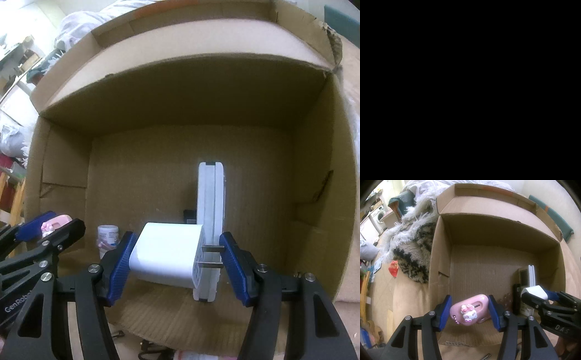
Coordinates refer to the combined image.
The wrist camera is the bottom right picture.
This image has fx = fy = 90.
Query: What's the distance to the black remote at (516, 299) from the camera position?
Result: About 0.179 meters.
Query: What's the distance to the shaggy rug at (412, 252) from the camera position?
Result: About 0.151 meters.
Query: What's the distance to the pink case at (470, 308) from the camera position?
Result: About 0.094 meters.
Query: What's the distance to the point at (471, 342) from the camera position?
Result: About 0.089 meters.
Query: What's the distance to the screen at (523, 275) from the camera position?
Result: About 0.176 meters.
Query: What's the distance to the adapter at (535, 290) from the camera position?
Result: About 0.112 meters.
